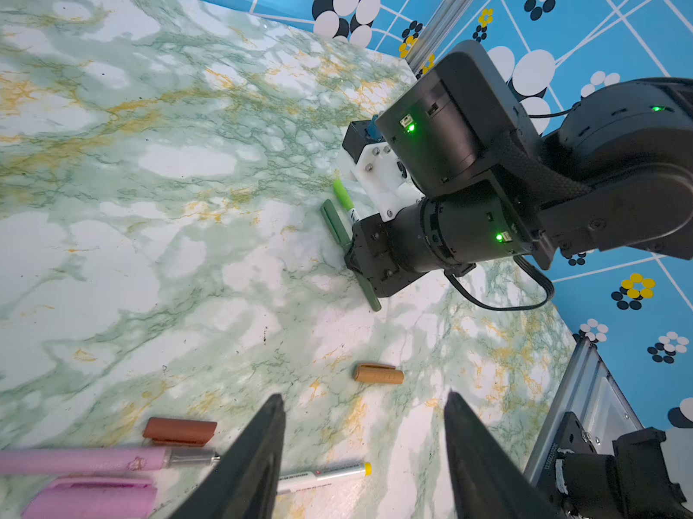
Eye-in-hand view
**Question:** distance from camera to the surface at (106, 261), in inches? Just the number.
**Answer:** 9.0

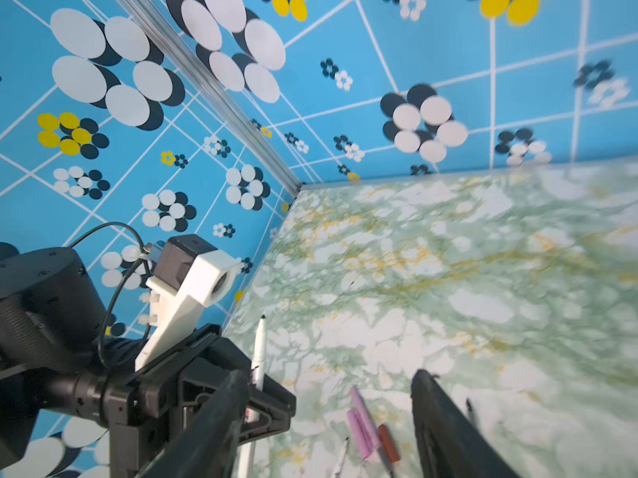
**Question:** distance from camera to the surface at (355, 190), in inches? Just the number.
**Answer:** 27.5

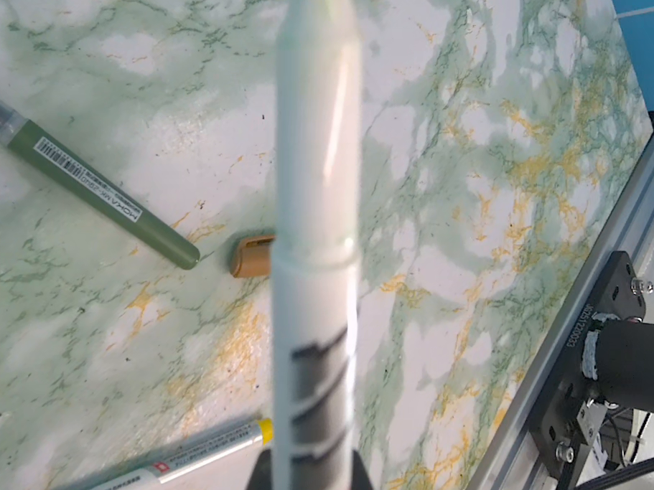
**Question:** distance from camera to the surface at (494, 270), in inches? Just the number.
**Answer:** 13.5

